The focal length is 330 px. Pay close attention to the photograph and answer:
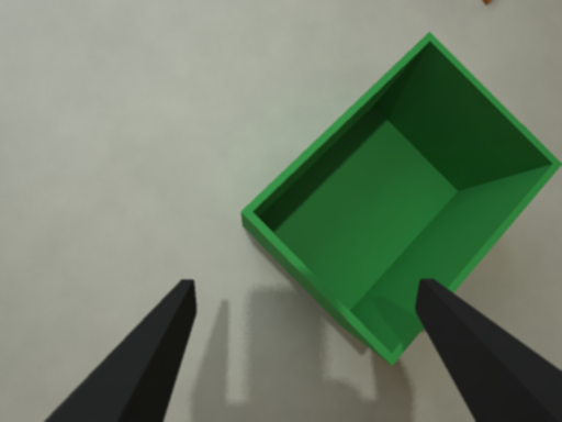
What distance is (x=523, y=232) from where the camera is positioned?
211mm

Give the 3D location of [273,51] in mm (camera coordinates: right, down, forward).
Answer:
(-5, -101, 208)

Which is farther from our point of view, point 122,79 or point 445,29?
point 445,29

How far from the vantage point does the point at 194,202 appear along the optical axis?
19.0cm

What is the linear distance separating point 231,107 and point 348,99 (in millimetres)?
74

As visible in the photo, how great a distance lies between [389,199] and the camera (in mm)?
200

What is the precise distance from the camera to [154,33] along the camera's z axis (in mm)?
200

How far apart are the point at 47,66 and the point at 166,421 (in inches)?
8.29

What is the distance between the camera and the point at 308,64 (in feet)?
0.69

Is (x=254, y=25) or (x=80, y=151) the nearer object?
(x=80, y=151)

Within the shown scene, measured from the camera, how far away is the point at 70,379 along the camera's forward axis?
0.564 ft

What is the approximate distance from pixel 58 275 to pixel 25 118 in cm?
9.1

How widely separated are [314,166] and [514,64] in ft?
0.53

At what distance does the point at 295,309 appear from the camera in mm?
189

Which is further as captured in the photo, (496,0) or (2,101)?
(496,0)

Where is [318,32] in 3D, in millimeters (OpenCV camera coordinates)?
(25, -116, 213)

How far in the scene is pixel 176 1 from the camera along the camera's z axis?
20.5 centimetres
